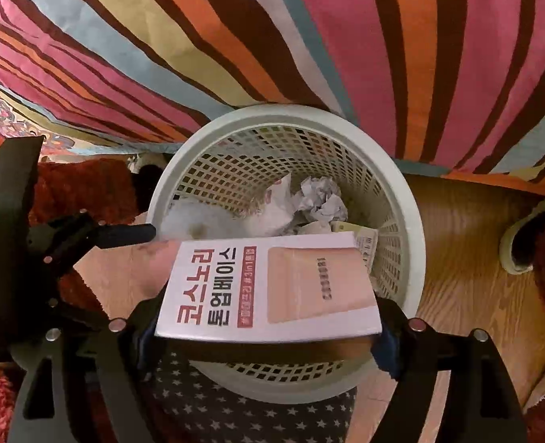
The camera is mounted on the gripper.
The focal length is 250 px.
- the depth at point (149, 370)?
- Its depth is about 66 millimetres.
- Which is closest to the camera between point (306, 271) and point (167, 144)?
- Point (306, 271) is nearer the lens.
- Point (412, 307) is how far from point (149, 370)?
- Approximately 144 millimetres.
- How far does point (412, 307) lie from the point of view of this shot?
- 128 millimetres or so.
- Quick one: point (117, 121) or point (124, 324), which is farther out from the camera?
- Point (117, 121) is deeper.
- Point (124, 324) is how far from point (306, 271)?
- They're about 73 millimetres apart.
